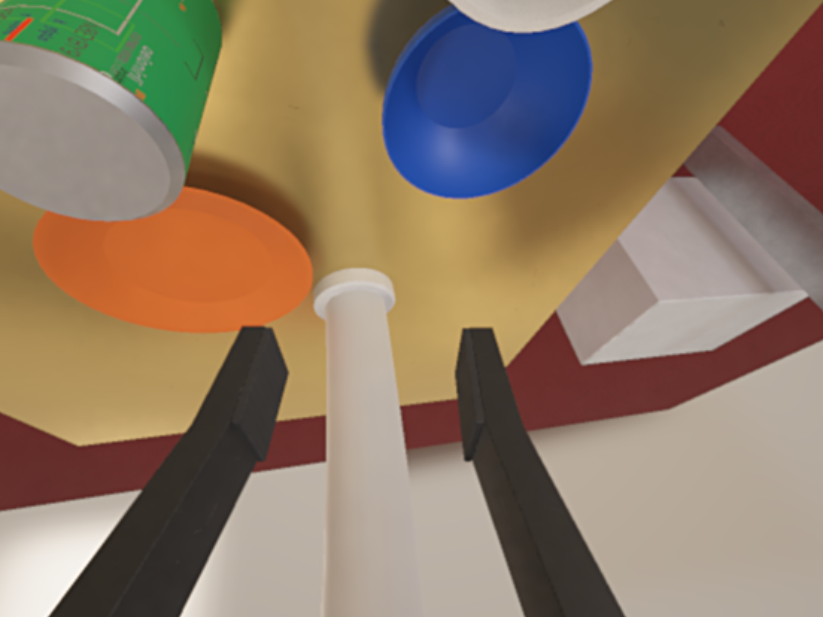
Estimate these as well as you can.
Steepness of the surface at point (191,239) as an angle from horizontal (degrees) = 0°
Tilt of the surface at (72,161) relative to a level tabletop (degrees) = 0°
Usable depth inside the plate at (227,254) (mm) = 16 millimeters
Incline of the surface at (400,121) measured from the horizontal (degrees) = 54°
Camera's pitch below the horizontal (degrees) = 30°
